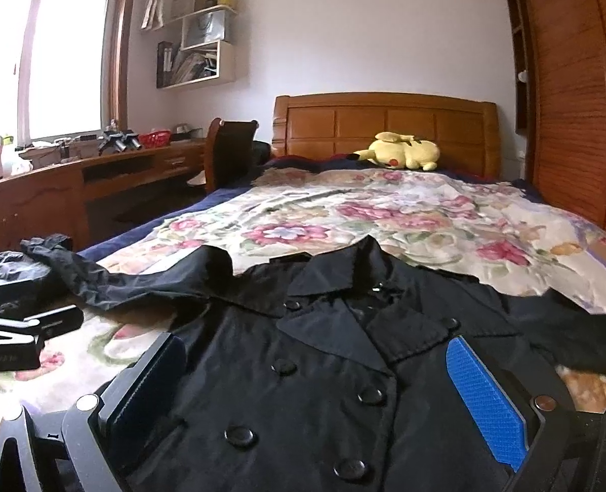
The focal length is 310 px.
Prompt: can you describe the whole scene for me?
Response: it's a bedroom with a black double-breasted coat laid out on a bed with floral bedding. a yellow plush toy sits near the wooden headboard, and there's a cluttered wooden desk by a bright window on the left. gripper jaws show at the bottom of the view, on either side of the coat.

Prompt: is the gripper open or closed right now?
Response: it's open

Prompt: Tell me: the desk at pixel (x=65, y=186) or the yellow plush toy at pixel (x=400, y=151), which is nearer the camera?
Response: The desk

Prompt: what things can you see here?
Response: black coat, bed, floral bedding, yellow plush toy, desk, chair, wall shelves, window, gripper

